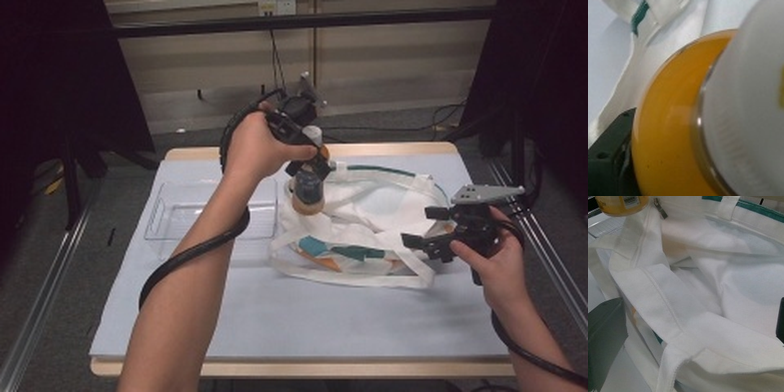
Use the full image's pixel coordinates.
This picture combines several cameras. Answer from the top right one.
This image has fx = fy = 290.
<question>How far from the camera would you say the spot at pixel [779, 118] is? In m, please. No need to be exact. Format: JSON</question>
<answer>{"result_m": 0.04}</answer>
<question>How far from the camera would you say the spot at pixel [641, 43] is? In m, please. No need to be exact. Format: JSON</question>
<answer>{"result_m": 0.24}</answer>
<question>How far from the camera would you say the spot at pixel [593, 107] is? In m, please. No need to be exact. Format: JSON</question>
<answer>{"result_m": 0.32}</answer>
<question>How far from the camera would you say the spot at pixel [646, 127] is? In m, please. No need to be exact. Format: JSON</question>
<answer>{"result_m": 0.08}</answer>
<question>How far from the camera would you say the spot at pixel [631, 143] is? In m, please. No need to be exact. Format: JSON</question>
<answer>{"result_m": 0.09}</answer>
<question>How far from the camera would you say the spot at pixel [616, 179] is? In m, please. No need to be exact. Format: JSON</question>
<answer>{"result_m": 0.08}</answer>
